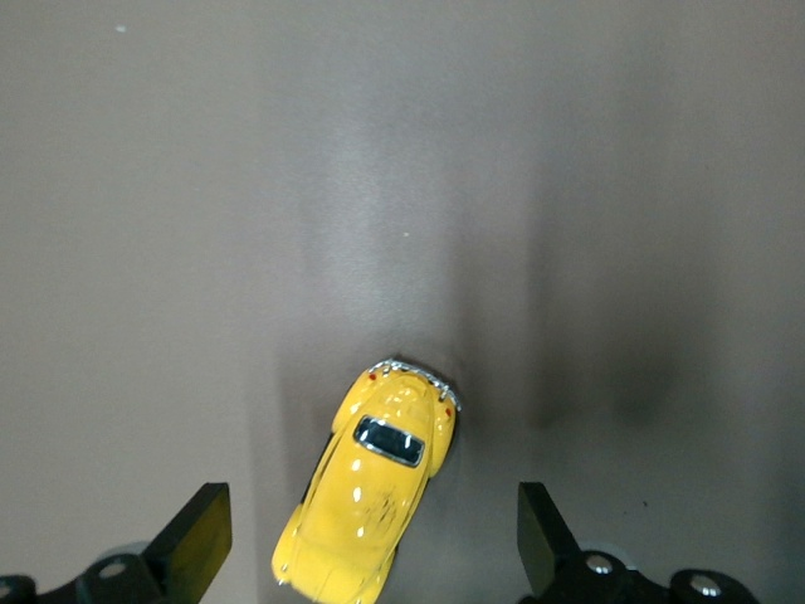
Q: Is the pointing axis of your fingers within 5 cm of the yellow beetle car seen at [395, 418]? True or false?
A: true
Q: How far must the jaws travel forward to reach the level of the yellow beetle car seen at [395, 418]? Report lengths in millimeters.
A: about 13 mm
